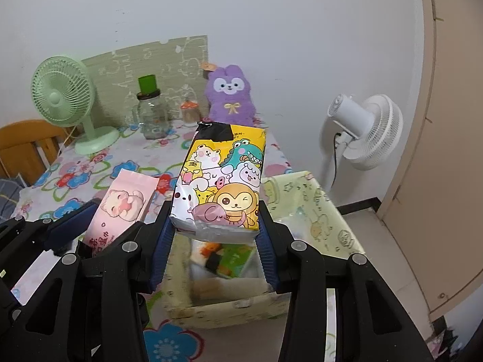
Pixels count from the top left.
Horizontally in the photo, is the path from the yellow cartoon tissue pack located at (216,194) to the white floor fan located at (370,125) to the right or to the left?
right
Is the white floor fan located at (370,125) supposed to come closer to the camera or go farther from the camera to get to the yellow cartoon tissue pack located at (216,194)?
closer
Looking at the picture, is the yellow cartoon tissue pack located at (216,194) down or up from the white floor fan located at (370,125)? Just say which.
down
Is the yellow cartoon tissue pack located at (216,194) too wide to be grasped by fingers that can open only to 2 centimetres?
yep
